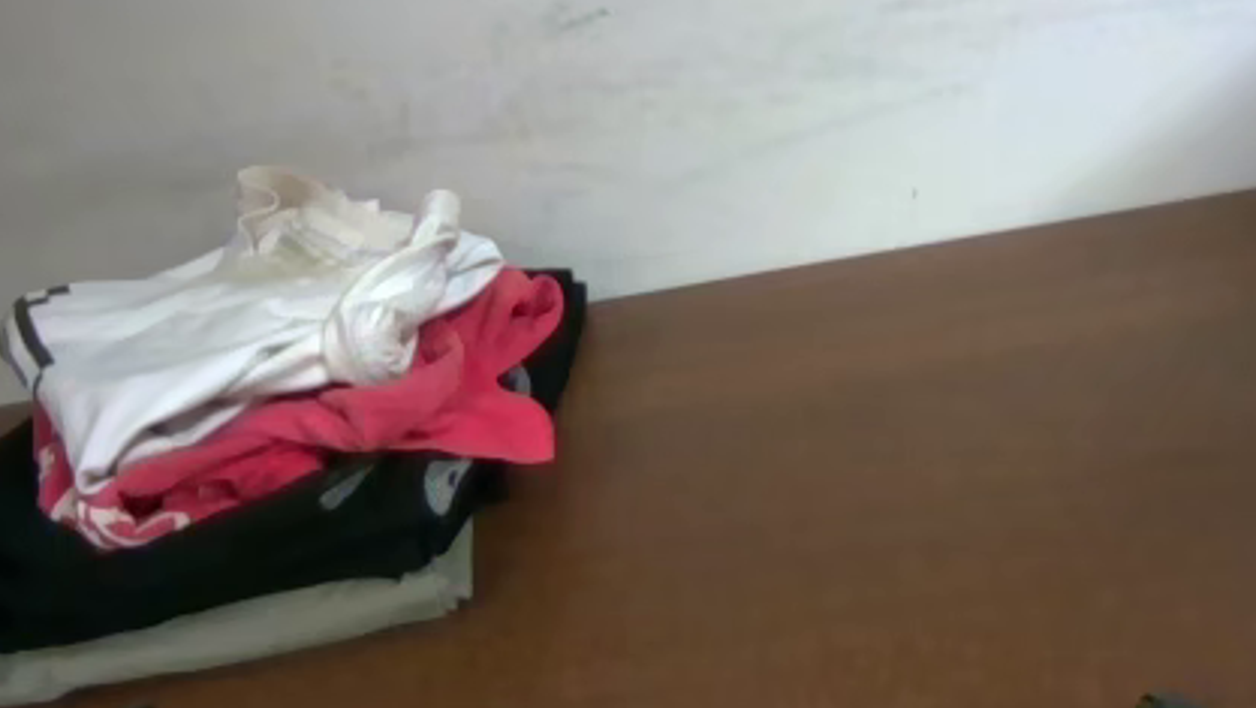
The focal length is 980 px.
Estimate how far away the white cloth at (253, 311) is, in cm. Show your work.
Physical span ≈ 18.3 cm
Edge pixels: (55, 424), (456, 196)
Apparent span = √((456 − 55)² + (424 − 196)²) = 461 px
Distance = focal length × physical span / apparent span = 980 × 18.3 / 461 = 38.9 cm
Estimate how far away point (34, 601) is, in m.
0.378
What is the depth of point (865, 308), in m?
0.555
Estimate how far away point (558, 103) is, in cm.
58.0
